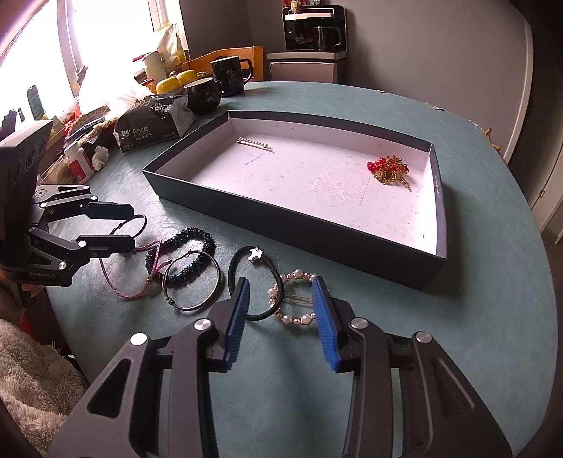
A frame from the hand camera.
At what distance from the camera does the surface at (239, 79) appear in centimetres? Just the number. 48.5
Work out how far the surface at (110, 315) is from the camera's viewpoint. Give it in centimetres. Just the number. 13.9
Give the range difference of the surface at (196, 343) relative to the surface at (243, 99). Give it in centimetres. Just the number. -40.0
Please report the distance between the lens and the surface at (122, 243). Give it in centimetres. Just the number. 14.7
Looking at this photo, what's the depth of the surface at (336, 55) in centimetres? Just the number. 80.4
